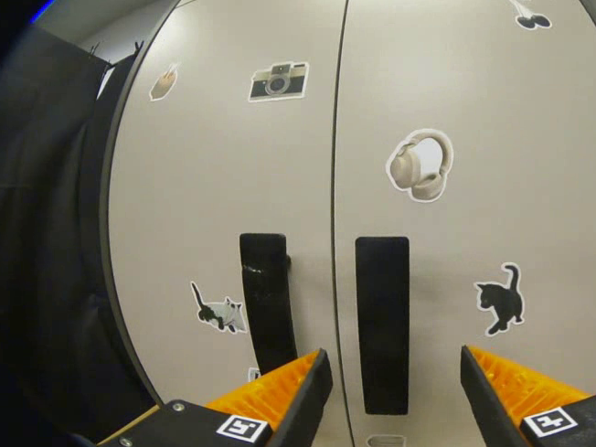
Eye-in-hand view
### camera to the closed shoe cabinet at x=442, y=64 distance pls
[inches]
7.2 inches

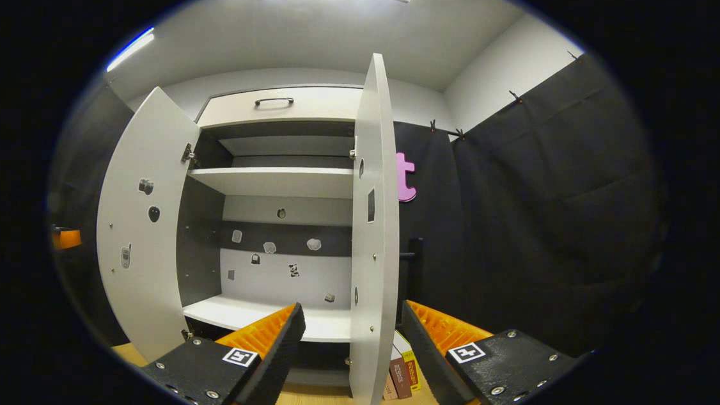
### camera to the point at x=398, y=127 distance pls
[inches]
49.6 inches

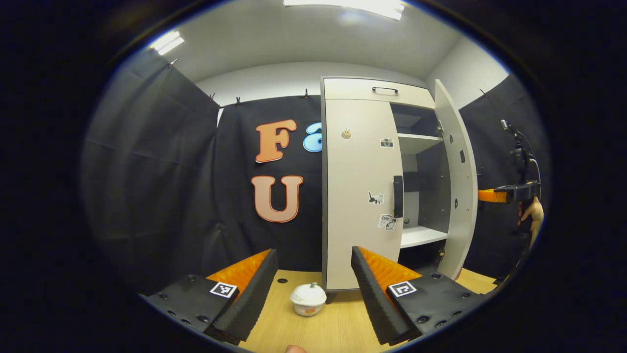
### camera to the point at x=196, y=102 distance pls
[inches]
27.1 inches

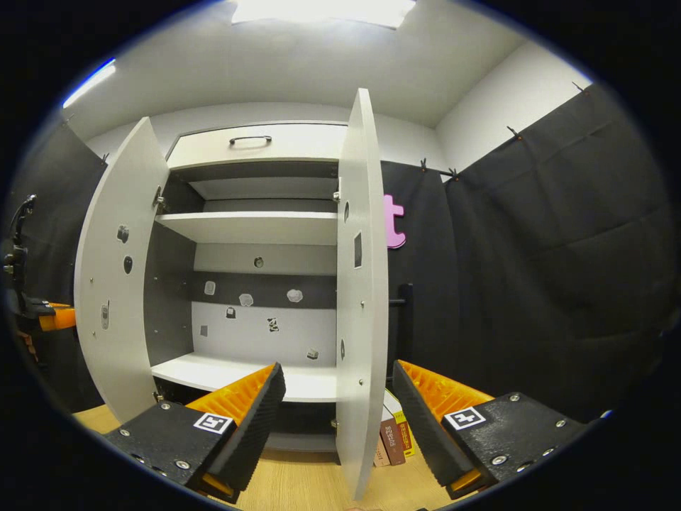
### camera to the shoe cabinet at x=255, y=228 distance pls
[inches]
22.6 inches

